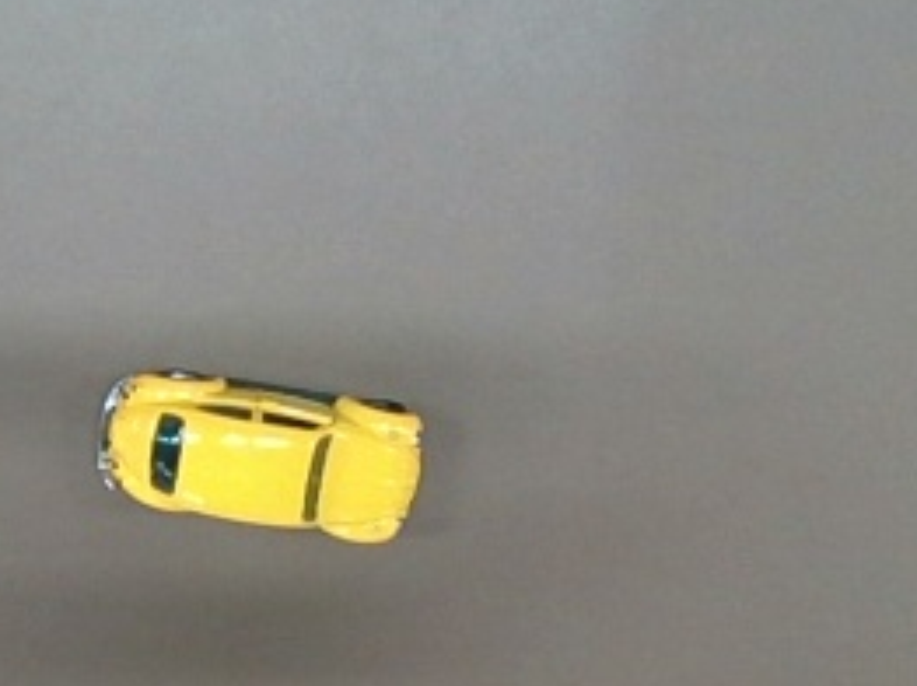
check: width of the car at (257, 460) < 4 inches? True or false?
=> true
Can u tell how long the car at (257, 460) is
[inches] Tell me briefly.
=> In real life, the car at (257, 460) is about 4.2 inches long.
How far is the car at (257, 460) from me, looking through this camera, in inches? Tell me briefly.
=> The z-distance from the camera to the car at (257, 460) is 17.4 inches.
